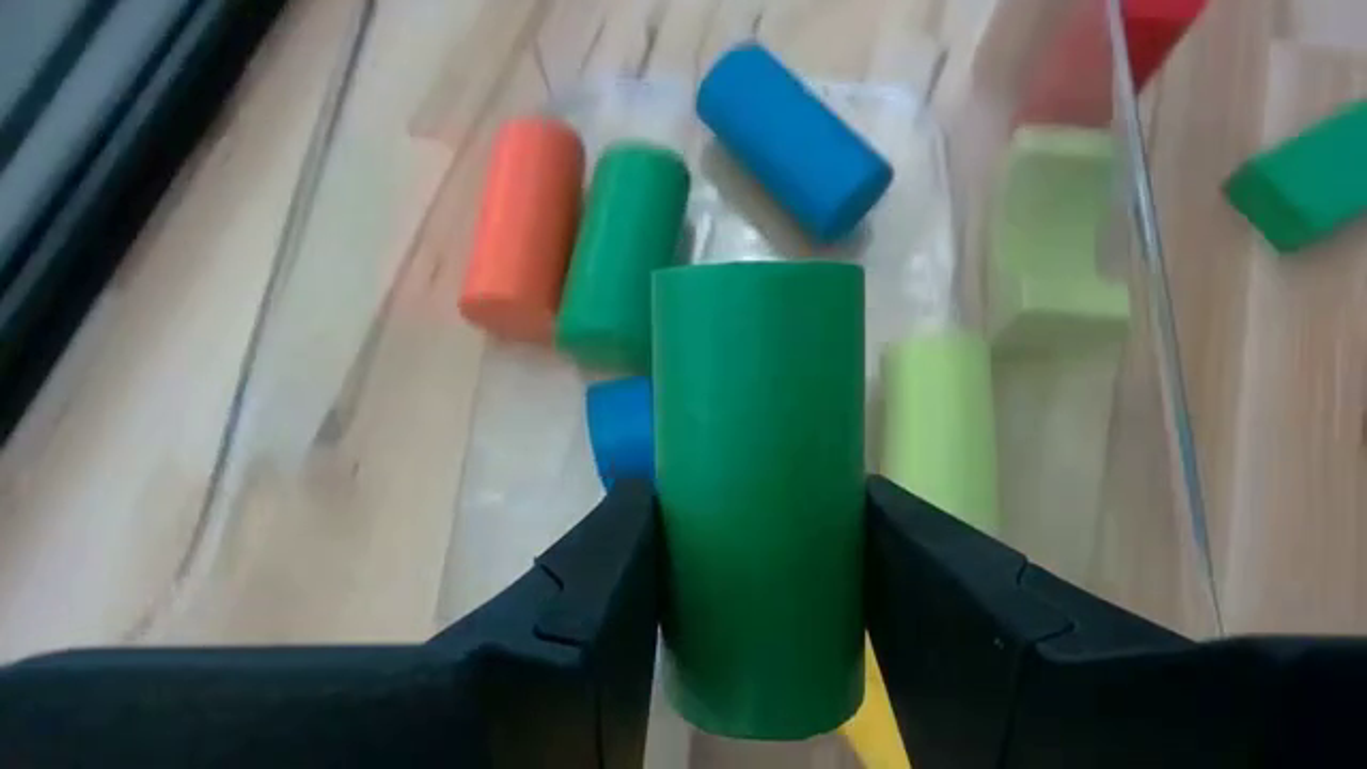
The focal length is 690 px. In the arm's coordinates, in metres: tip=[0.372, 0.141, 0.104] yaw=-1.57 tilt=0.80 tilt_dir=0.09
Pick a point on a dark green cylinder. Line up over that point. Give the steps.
Dark green cylinder: pixel (757, 319)
Where the gripper would land: (754, 511)
Gap right in the picture ≈ 0.001 m
Gap up in the picture ≈ 0.013 m
Picture right, in the arm's axes = (cos(yaw), sin(yaw)) = (cos(-1.57), sin(-1.57)) = (0.001, -1.000)
Picture up, in the arm's axes = (-sin(yaw), cos(yaw)) = (1.000, 0.001)
Move = gap right * picture right + gap up * picture up = 0.001 * (0.001, -1.000) + 0.013 * (1.000, 0.001) = (0.013, -0.001) m
Target = tip + move = (0.372, 0.141) + (0.013, -0.001) = (0.385, 0.140) m
Distance to move = sqrt(0.013^2 + (-0.001)^2) = 0.013 m
Lined up already (within 0.02 m)? 0.013 < 0.02, so yes
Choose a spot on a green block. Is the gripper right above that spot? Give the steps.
Green block: pixel (1060, 308)
Where the gripper would land: (754, 511)
Gap right in the picture ≈ 0.083 m
Gap up in the picture ≈ 0.069 m
Picture right, in the arm's axes = (cos(yaw), sin(yaw)) = (cos(-1.57), sin(-1.57)) = (0.001, -1.000)
Picture up, in the arm's axes = (-sin(yaw), cos(yaw)) = (1.000, 0.001)
Move = gap right * picture right + gap up * picture up = 0.083 * (0.001, -1.000) + 0.069 * (1.000, 0.001) = (0.069, -0.083) m
Target = tip + move = (0.372, 0.141) + (0.069, -0.083) = (0.441, 0.058) m
Distance to move = sqrt(0.069^2 + (-0.083)^2) = 0.108 m
Lined up (within 0.02 m)? 0.108 >= 0.02, so no
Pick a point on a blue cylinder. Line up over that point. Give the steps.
Blue cylinder: pixel (791, 139)
Where the gripper would land: (754, 511)
Gap right in the picture ≈ 0.015 m
Gap up in the picture ≈ 0.125 m
Picture right, in the arm's axes = (cos(yaw), sin(yaw)) = (cos(-1.57), sin(-1.57)) = (0.001, -1.000)
Picture up, in the arm's axes = (-sin(yaw), cos(yaw)) = (1.000, 0.001)
Move = gap right * picture right + gap up * picture up = 0.015 * (0.001, -1.000) + 0.125 * (1.000, 0.001) = (0.125, -0.015) m
Target = tip + move = (0.372, 0.141) + (0.125, -0.015) = (0.497, 0.126) m
Distance to move = sqrt(0.125^2 + (-0.015)^2) = 0.126 m
Lined up already (within 0.02 m)? 0.126 >= 0.02, so no
